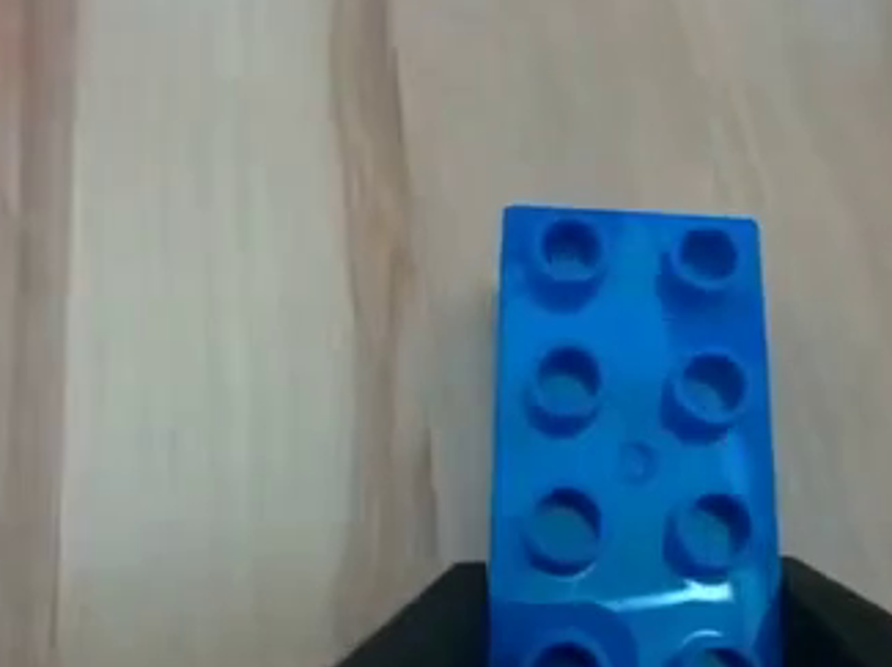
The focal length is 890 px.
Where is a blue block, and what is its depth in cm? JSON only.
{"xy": [635, 481], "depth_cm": 9.8}
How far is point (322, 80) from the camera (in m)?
0.13
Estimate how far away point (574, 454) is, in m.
0.10
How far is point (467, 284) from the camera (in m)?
0.12
